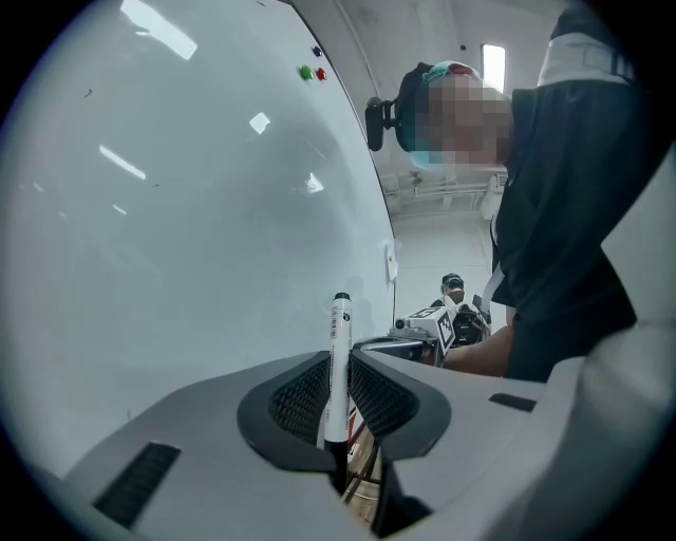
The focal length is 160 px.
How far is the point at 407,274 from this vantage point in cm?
236.2

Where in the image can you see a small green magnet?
[307,73]

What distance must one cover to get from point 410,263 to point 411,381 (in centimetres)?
259.4

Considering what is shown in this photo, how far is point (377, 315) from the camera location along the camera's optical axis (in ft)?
1.550

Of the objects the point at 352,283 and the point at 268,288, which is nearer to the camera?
the point at 268,288

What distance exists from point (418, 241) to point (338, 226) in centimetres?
263.6

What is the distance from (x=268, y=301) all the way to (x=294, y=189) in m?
0.111

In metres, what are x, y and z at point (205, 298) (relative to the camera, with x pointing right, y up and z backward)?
(-0.075, -0.015, -0.074)

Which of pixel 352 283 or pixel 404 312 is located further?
pixel 404 312

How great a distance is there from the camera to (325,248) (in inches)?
7.98

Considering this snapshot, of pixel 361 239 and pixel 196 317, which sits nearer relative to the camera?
pixel 196 317

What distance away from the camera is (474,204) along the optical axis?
6.822 feet

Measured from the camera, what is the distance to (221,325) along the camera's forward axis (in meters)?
0.081

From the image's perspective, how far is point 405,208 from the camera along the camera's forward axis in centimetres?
259.3

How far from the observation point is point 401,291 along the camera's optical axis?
7.564 feet

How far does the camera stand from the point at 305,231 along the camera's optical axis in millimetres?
165

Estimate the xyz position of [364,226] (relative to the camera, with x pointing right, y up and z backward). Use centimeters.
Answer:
(6.6, 11.0, -37.6)

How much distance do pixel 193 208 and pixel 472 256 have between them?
9.550 feet
